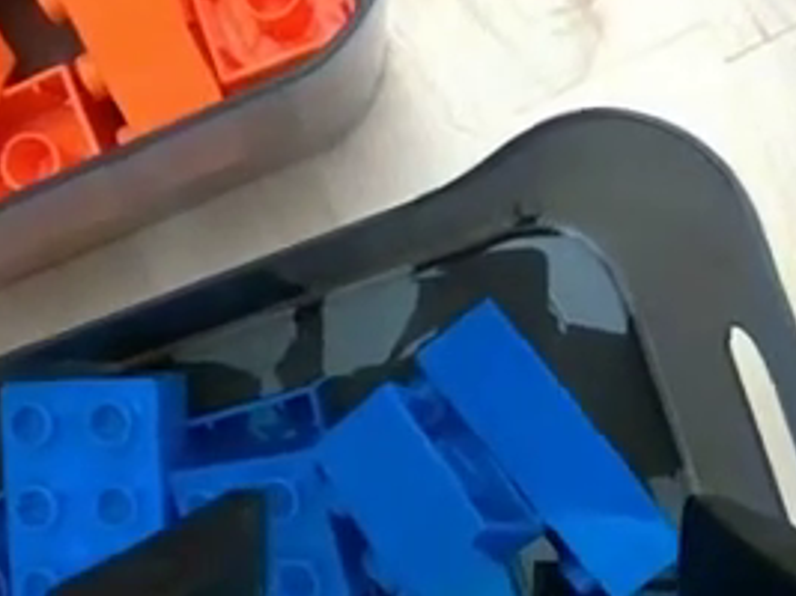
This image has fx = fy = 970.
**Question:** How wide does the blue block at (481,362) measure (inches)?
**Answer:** around 0.7 in

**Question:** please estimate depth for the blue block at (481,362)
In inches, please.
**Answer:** around 7.7 in

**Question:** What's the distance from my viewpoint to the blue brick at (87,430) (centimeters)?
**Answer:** around 18.9 cm

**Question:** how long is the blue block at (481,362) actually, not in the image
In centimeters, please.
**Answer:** around 6.5 cm

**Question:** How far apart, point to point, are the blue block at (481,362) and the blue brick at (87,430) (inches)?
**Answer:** around 3.1 in

